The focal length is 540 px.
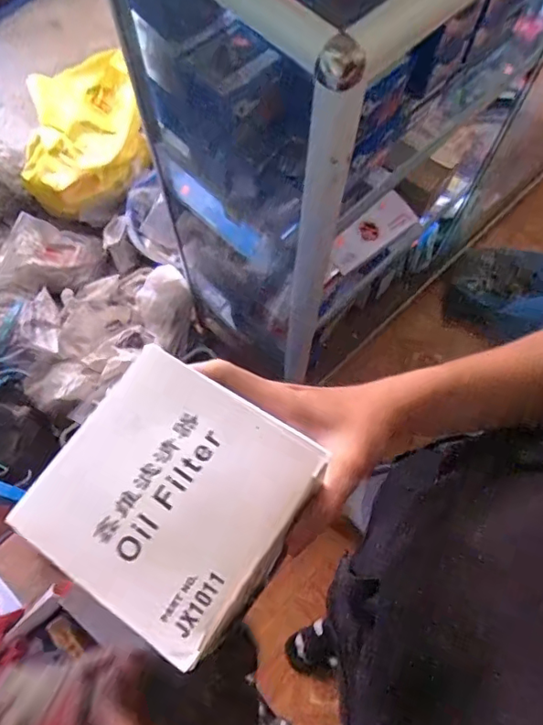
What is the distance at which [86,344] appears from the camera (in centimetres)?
139.5

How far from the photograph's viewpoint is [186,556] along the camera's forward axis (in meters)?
0.246

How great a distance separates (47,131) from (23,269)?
0.414 meters

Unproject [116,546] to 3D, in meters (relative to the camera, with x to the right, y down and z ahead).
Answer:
(-0.071, 0.084, 0.248)

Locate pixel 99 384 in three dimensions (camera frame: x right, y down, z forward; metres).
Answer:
(-0.431, 0.054, 1.345)

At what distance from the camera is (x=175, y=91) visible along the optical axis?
776 millimetres

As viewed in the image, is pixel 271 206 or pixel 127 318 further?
pixel 127 318

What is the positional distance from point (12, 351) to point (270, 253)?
2.428ft

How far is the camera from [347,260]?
112.0 cm

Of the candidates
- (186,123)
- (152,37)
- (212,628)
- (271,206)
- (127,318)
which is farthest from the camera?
(127,318)

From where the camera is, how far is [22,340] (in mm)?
1352

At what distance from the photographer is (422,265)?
5.338 ft

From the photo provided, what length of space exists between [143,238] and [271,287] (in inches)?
23.60

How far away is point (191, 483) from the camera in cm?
25.5

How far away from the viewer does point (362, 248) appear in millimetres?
1127

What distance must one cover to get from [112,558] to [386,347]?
1.433 m

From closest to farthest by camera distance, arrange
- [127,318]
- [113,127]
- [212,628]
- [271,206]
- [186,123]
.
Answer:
[212,628]
[186,123]
[271,206]
[127,318]
[113,127]

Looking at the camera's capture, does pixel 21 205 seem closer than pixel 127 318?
No

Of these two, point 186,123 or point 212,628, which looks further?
point 186,123

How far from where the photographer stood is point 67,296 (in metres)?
1.454

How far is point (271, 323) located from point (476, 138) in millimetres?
698

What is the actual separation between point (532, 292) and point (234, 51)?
1256 mm

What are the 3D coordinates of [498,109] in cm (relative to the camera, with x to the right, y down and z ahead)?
(55.6, -61.8, 131.7)
